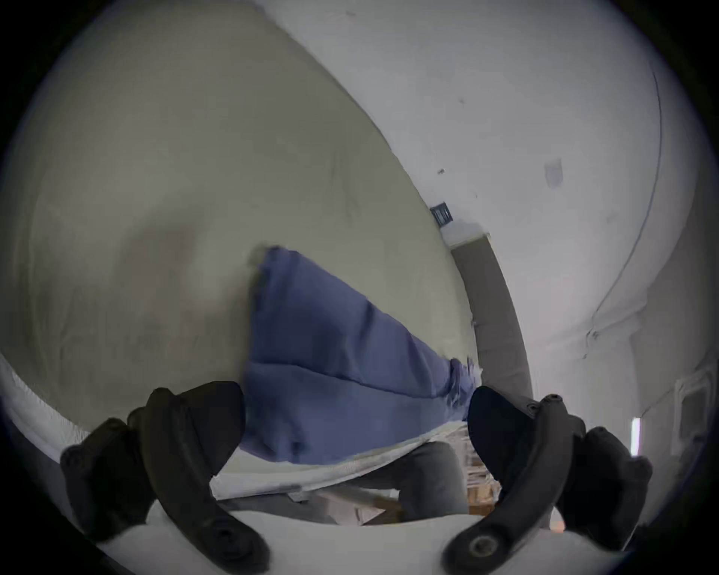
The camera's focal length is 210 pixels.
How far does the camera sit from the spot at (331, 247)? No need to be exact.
approx. 22 cm
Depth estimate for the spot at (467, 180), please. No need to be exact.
approx. 108 cm
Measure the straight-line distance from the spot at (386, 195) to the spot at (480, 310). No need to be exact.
approx. 98 cm
